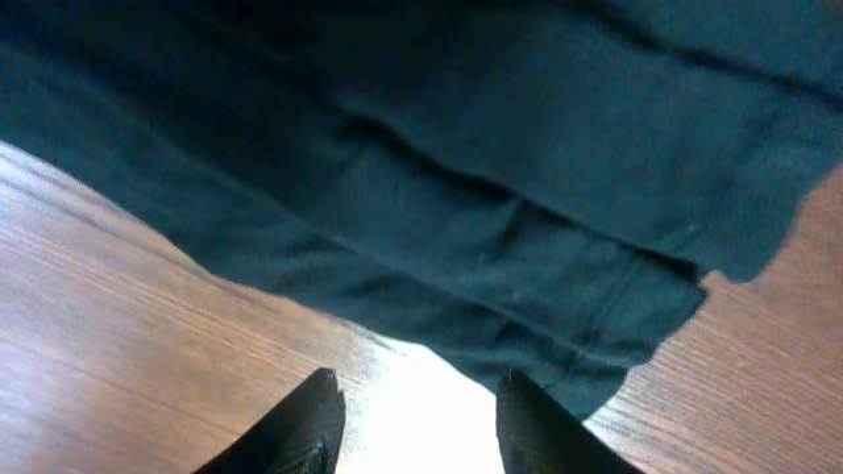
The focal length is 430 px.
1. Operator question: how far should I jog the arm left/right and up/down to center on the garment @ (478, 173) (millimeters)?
18mm to the right and 36mm up.
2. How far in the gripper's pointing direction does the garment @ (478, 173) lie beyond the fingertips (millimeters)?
49mm.
